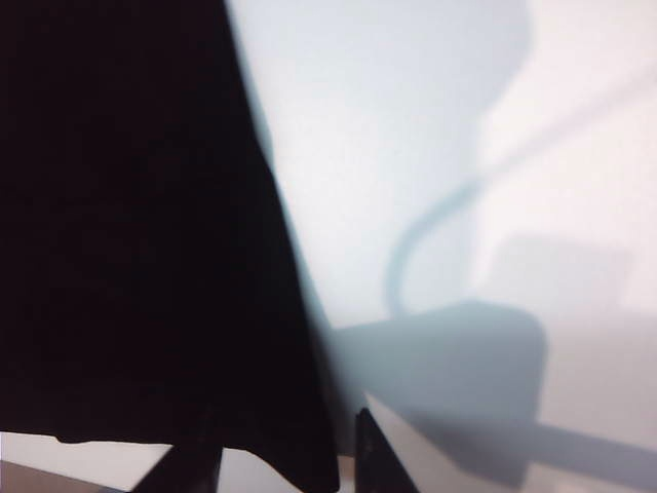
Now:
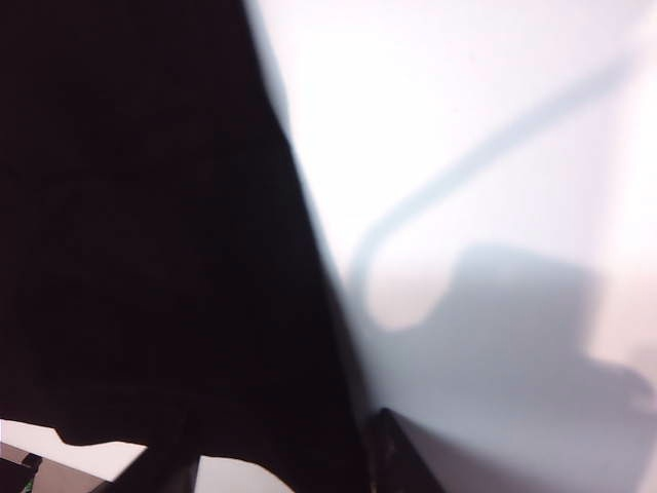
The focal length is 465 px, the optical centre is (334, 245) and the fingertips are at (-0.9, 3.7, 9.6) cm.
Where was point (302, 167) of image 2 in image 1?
[285, 198]
